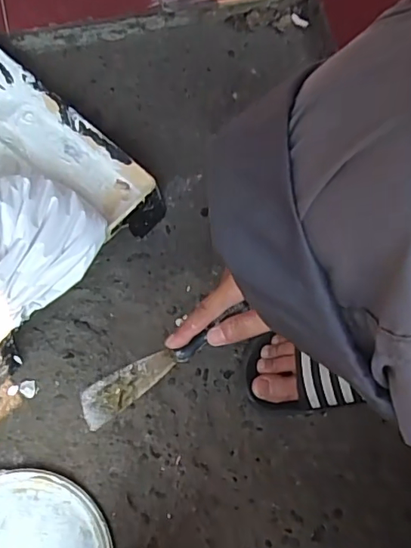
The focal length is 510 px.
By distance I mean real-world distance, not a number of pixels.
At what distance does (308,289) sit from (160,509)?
1.332 feet

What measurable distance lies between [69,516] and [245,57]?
61.7cm

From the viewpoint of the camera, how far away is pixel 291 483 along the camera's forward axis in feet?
1.874

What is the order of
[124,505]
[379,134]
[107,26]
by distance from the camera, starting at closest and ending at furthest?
[379,134] < [124,505] < [107,26]

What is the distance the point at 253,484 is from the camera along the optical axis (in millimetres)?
562

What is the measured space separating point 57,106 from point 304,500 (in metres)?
0.519

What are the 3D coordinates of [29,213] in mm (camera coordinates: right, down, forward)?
(-176, -59, 490)

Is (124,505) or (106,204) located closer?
(124,505)

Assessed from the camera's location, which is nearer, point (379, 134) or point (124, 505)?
point (379, 134)

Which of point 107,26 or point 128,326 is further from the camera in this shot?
point 107,26

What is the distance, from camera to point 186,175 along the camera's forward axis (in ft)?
2.166

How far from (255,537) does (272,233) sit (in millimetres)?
449

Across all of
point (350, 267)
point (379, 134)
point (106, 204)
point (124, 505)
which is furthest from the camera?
point (106, 204)

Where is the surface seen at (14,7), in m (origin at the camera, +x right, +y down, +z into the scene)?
(-0.269, -0.370, 0.703)

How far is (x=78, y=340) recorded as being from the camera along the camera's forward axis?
572 millimetres

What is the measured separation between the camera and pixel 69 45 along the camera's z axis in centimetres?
69.1

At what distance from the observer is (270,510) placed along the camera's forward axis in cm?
55.9

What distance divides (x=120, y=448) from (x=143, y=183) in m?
0.296

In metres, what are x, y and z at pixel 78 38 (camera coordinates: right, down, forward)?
(-0.173, -0.314, 0.685)

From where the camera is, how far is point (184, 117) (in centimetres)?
69.0

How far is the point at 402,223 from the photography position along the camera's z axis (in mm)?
181

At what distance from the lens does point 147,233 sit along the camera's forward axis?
0.622 meters

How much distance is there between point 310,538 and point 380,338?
17.20 inches
